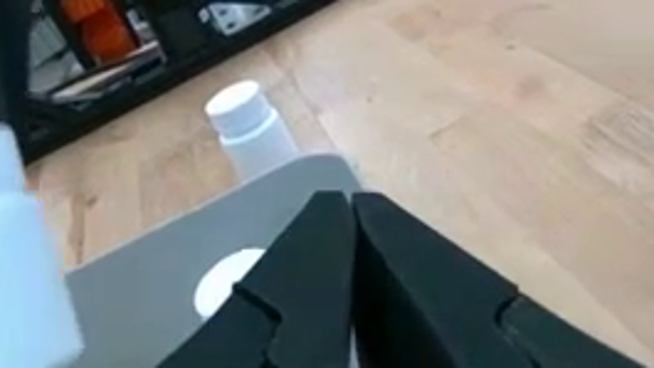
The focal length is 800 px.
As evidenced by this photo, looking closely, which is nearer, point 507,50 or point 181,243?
point 181,243

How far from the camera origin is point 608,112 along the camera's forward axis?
43.0 cm

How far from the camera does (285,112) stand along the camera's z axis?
1.977 ft

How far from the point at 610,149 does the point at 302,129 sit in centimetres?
22.7

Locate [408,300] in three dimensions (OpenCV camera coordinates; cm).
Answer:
(0.7, 1.0, 7.6)

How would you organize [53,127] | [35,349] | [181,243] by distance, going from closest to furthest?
1. [35,349]
2. [181,243]
3. [53,127]

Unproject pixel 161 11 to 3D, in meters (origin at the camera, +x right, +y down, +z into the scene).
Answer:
(-0.156, -0.163, 0.731)

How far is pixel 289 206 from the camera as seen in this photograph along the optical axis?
348mm

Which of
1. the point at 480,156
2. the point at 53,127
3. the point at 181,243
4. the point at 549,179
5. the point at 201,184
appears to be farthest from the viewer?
the point at 53,127

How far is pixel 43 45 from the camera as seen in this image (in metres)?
2.943

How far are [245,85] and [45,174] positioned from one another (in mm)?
318

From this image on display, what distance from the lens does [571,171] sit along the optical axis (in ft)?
1.321

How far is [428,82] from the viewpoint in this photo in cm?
54.3

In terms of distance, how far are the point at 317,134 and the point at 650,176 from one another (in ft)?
0.771

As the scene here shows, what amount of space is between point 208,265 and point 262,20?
0.445 meters

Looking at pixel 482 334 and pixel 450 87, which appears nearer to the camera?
pixel 482 334

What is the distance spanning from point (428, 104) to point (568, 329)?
0.453 meters

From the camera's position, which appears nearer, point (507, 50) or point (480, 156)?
point (480, 156)

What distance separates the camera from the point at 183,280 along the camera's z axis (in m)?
0.354

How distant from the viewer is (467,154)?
453mm

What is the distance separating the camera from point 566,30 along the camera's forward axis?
20.56 inches

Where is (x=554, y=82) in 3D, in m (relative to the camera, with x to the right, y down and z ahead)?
(0.133, -0.060, 0.475)
